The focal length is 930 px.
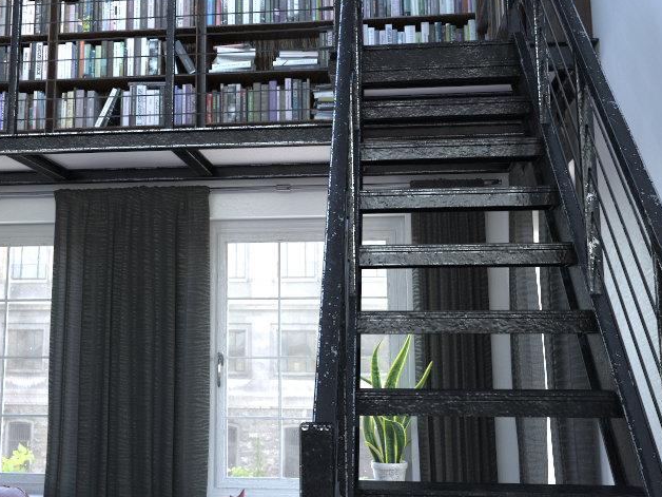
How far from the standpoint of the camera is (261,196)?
215 inches

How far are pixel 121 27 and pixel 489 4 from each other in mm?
2317

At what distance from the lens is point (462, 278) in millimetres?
5273

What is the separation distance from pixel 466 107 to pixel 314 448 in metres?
2.02

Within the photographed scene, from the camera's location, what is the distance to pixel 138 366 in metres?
5.32

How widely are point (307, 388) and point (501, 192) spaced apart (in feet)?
10.1

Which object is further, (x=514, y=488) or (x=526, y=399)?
(x=526, y=399)

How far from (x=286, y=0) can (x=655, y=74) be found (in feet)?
9.97

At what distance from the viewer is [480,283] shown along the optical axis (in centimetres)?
524

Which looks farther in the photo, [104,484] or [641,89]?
[104,484]

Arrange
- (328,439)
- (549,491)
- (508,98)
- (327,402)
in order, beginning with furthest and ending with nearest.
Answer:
(508,98) → (549,491) → (327,402) → (328,439)

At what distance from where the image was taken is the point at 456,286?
526 cm

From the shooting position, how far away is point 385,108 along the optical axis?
9.96 ft

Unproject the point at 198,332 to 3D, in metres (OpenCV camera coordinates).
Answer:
(-0.75, 0.48, 5.31)

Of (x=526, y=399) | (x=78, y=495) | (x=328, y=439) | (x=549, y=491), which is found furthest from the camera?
(x=78, y=495)

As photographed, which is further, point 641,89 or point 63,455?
point 63,455

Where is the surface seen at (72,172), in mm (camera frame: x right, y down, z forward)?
(-1557, -453, 5508)

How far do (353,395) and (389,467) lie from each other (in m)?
3.35

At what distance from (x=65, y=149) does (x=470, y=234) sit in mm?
2257

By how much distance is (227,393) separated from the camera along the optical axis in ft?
18.0

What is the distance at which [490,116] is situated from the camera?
311 centimetres

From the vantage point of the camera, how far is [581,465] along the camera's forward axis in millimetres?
3607

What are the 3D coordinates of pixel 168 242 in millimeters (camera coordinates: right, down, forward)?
(-940, -35, 5352)
